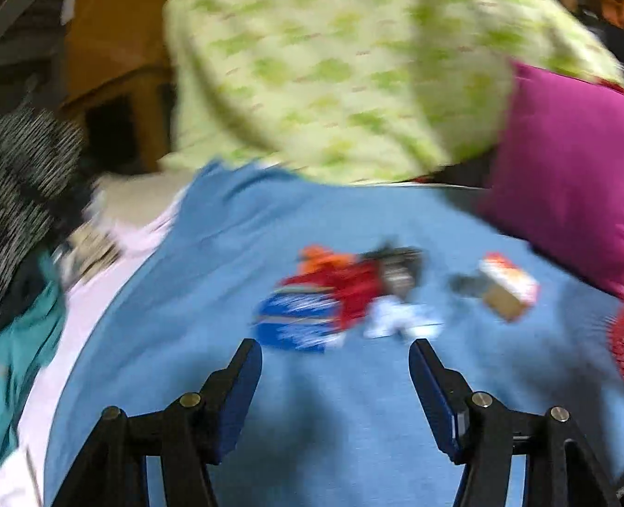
Which one is more in the foreground, the orange-and-white packet @ <510, 283> or the green-patterned quilt @ <357, 67>?
orange-and-white packet
What's the distance to the red wrapper @ <352, 285> from the camera position (cm)? Leave out the unit.
32.4
Is the distance from the camera to the blue sheet @ <334, 439> greater than the distance to the blue wrapper @ <294, 321>?
no
please estimate depth for the dark wad @ <399, 262>
(in cm) Leave out the unit.
32.7
Depth to point <287, 357>, please. (in cm) Leave out the unit.
30.0
